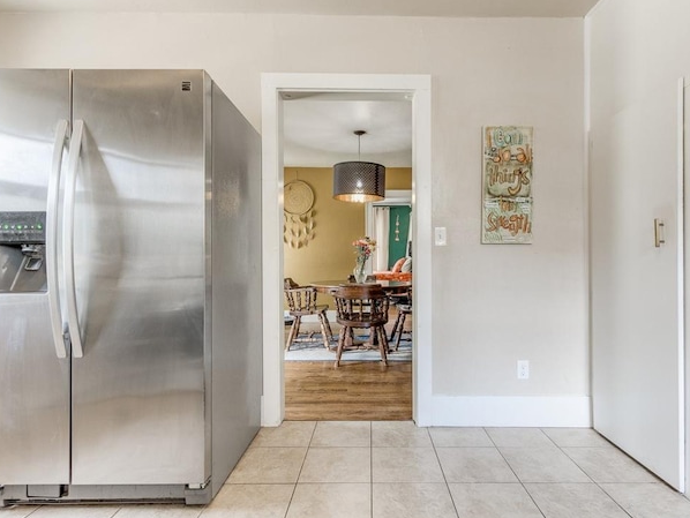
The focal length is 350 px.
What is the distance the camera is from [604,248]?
206cm

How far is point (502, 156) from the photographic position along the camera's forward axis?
2198mm

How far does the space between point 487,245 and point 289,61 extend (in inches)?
66.5

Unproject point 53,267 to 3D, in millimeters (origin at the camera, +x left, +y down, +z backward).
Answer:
(1105, 30, -1314)

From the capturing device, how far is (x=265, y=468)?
1.75 meters

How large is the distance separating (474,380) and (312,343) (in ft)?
8.10

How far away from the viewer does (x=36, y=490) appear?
56.6 inches

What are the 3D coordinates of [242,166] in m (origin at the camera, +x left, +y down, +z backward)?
(0.55, -0.49, -1.86)

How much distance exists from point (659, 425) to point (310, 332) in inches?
149

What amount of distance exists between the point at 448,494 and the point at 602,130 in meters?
2.11

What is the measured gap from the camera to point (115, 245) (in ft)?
4.53

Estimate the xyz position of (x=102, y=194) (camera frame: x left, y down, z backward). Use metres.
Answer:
(0.97, -0.26, -1.38)

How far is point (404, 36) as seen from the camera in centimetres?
218

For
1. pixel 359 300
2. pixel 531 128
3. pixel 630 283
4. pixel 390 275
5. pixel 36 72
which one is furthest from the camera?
pixel 390 275

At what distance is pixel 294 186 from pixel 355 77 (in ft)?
12.3

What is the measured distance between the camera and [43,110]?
137 centimetres

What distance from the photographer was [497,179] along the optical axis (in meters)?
2.19

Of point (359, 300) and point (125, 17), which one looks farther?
point (359, 300)

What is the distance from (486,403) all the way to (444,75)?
80.9 inches

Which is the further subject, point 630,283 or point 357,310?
point 357,310

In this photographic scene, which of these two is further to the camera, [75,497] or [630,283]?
[630,283]

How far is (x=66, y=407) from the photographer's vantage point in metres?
1.40

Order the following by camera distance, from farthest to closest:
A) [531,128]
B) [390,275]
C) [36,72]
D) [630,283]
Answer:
[390,275], [531,128], [630,283], [36,72]
